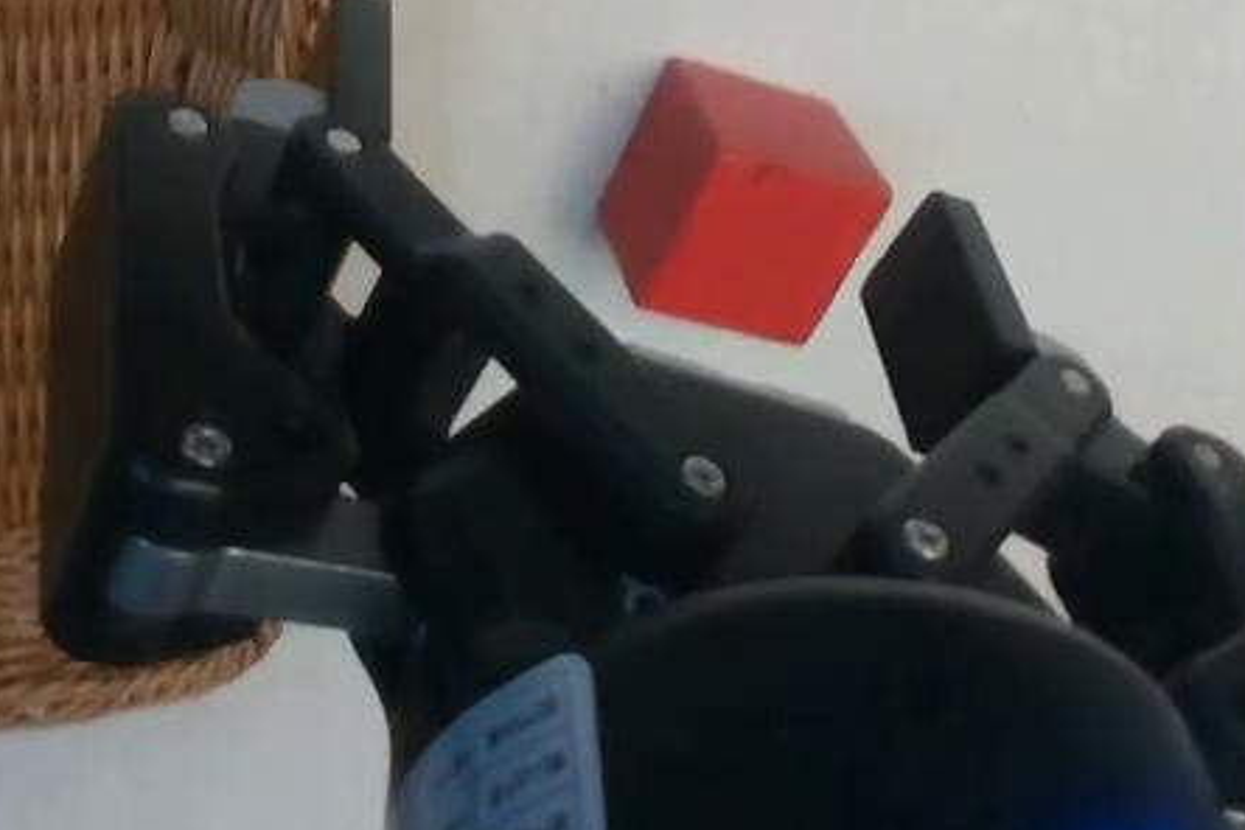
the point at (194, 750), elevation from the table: 0.0 cm
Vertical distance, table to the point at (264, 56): 5.3 cm
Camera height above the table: 38.9 cm
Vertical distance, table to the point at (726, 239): 4.9 cm
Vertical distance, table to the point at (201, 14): 2.4 cm
